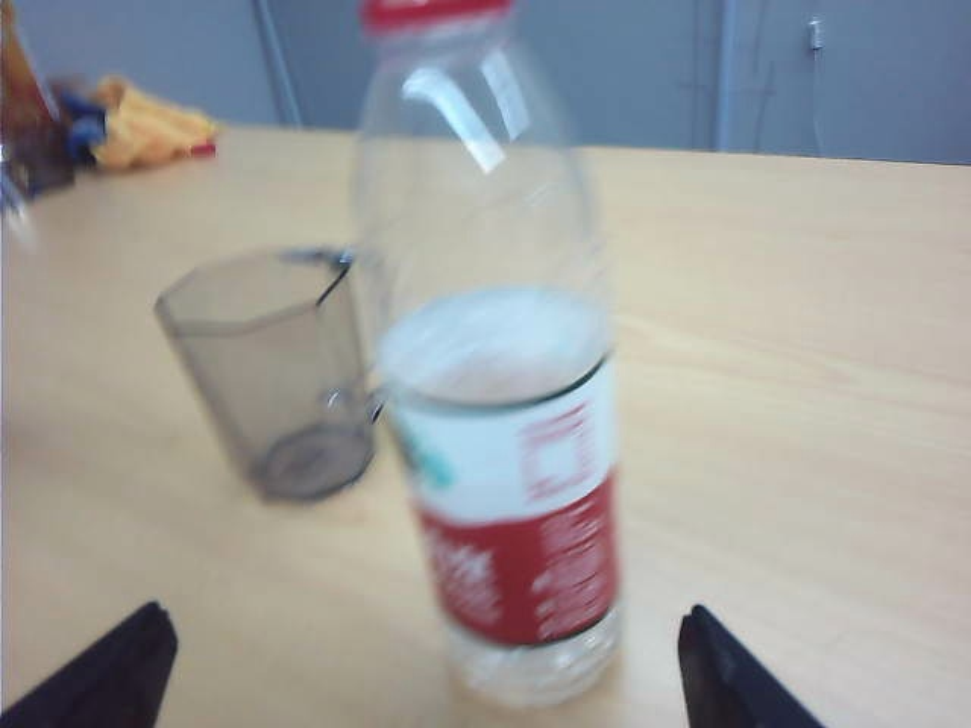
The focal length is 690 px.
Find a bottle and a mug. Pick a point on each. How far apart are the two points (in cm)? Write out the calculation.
Bottle: pixel (492, 379), depth: about 16.3 cm
Mug: pixel (281, 370), depth: about 28.3 cm
Gap across the image: about 8.7 cm
Depth gap = 28.3 - 16.3 = 12.0 cm
Straight-line distance = sqrt(gap across the image^2 + depth gap^2) = sqrt(8.7^2 + 12.0^2) = 14.8 cm
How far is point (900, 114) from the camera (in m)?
1.60
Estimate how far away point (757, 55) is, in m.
1.69
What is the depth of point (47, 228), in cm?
74.4
